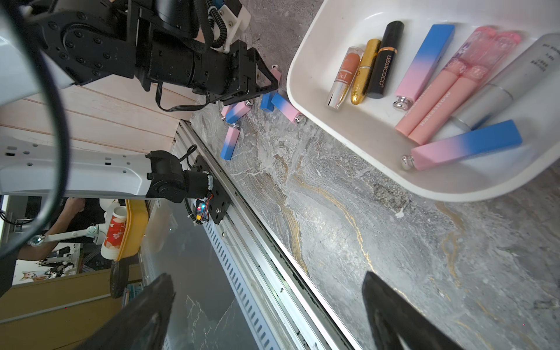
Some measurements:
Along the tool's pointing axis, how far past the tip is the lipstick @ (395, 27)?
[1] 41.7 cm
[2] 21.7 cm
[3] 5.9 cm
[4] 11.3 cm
[2] 21.7 cm
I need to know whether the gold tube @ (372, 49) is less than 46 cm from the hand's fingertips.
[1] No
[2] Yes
[2] Yes
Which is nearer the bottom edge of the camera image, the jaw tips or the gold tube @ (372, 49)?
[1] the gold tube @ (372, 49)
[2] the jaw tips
[2] the jaw tips
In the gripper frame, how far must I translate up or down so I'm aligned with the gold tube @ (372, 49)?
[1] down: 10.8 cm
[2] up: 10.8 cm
[2] up: 10.8 cm
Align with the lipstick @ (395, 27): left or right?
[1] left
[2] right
[2] right
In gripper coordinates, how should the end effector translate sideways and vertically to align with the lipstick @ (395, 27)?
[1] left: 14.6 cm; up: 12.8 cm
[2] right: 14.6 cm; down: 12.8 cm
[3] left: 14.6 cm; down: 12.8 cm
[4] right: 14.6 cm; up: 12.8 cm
[4] right: 14.6 cm; up: 12.8 cm
